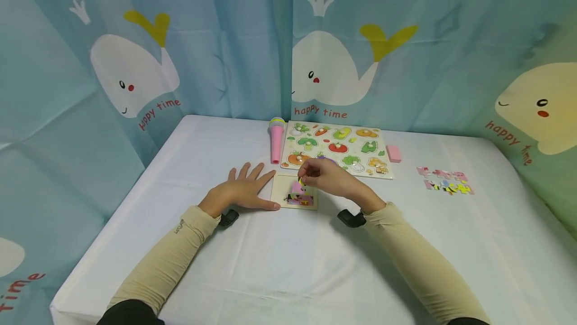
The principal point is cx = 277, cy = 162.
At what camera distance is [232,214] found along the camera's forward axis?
1.506ft

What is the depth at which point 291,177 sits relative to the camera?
557 mm

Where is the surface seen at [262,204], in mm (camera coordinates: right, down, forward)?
(-33, 104, 475)

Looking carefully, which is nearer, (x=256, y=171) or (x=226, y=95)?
(x=256, y=171)

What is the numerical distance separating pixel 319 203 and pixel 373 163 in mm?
215

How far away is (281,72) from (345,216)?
440mm

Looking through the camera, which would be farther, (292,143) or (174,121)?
(174,121)

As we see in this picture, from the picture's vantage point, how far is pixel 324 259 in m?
0.419

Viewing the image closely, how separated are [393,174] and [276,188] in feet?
1.038

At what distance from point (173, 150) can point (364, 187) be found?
514 mm

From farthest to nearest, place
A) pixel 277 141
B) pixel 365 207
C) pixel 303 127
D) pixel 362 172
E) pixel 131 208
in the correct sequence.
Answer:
pixel 303 127 > pixel 277 141 > pixel 362 172 > pixel 131 208 > pixel 365 207

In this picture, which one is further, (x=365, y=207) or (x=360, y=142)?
(x=360, y=142)

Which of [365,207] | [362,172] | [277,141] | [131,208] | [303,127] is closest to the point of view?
[365,207]

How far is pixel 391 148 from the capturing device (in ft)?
2.065

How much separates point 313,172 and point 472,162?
50.2cm

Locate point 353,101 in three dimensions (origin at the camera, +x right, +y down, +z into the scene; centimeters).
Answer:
(22.0, -19.7, 62.2)

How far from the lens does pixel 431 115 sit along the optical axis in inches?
26.08

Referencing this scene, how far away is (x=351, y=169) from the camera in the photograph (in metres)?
0.572

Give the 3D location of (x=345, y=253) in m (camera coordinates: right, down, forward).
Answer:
(0.135, 0.201, 0.424)

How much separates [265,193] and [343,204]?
0.609 ft

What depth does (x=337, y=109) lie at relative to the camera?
0.660m

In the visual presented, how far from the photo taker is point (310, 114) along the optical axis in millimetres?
707

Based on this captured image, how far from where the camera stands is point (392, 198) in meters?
0.508
